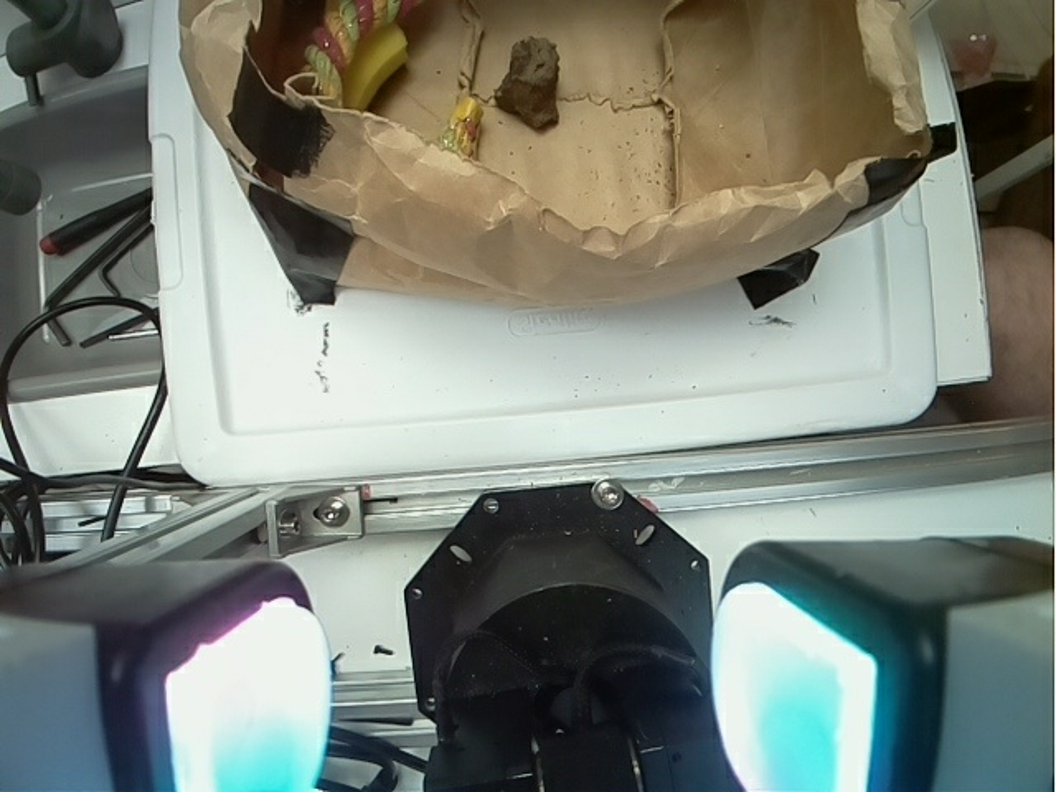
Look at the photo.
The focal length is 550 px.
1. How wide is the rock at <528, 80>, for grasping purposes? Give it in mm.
I'd estimate 28 millimeters.
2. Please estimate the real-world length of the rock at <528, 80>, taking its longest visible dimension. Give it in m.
That's around 0.039 meters.
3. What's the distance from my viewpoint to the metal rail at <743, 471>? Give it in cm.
26.9 centimeters or so.
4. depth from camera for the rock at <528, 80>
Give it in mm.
The rock at <528, 80> sits about 252 millimeters away.
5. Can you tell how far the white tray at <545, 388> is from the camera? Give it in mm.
It's roughly 274 millimeters from the lens.
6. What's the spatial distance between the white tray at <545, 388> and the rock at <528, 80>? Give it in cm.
Around 14.8 centimeters.
